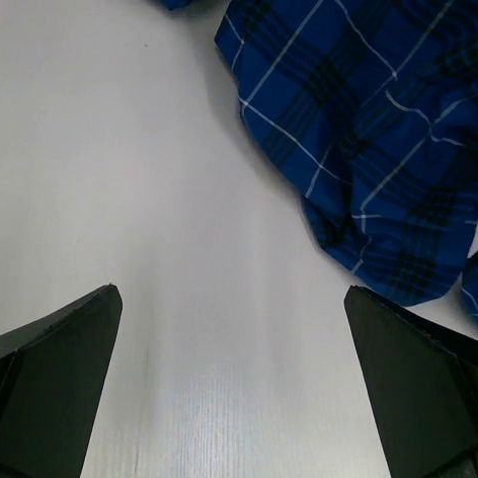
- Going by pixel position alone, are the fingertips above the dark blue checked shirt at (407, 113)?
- no
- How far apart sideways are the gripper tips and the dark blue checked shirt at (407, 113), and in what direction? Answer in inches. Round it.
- 6 inches right
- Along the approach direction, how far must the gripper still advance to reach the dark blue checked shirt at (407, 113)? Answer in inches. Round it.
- 9 inches
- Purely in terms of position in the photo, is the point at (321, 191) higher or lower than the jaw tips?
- higher
